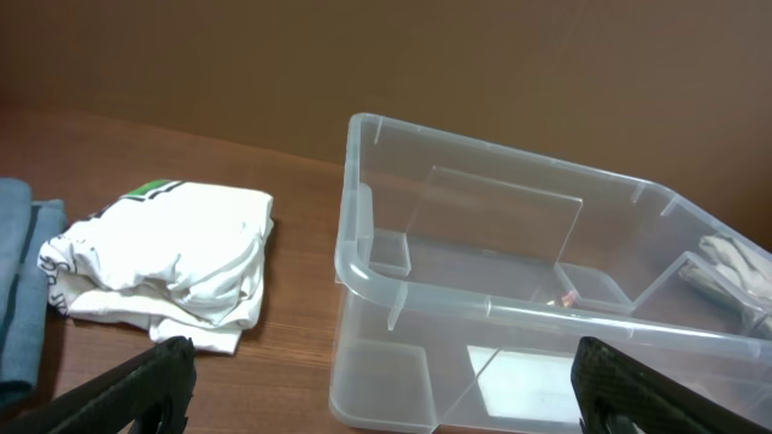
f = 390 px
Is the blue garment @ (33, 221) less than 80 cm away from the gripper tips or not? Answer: yes
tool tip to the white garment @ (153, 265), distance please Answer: about 24.4 cm
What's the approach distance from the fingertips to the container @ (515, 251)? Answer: about 36.3 cm
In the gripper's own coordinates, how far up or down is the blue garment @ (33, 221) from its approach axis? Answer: down by 6.4 cm
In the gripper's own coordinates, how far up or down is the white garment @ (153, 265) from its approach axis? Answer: down by 8.0 cm
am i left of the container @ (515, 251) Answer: yes
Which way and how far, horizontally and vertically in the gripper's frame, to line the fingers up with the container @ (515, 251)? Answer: right by 16.5 cm, then down by 18.8 cm
